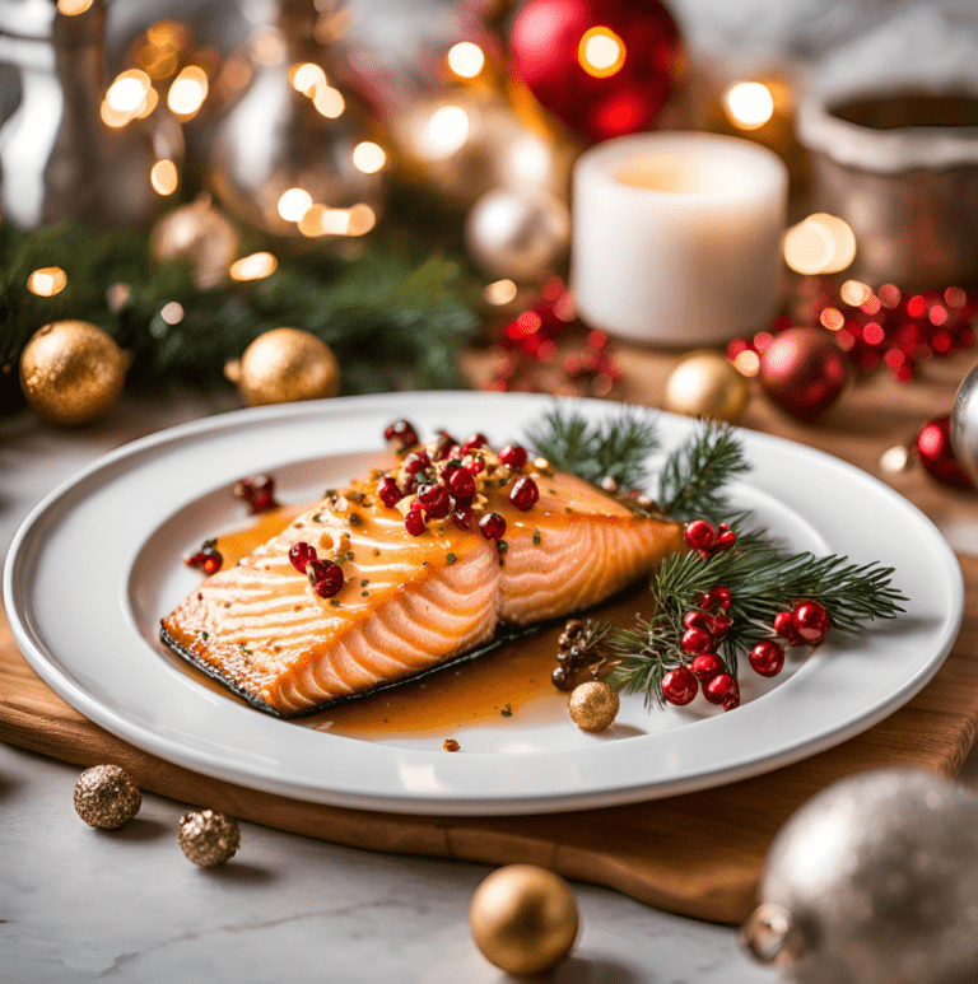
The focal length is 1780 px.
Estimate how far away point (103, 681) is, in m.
0.471
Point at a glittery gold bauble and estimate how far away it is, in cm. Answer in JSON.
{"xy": [284, 368], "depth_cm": 64.6}
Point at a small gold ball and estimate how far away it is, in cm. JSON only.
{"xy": [524, 919], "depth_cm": 40.3}
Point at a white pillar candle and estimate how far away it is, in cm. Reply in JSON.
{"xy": [679, 237], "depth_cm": 69.1}
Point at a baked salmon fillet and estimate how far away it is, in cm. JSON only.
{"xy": [414, 573], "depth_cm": 49.8}
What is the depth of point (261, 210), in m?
0.747
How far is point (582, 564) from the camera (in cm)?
52.6
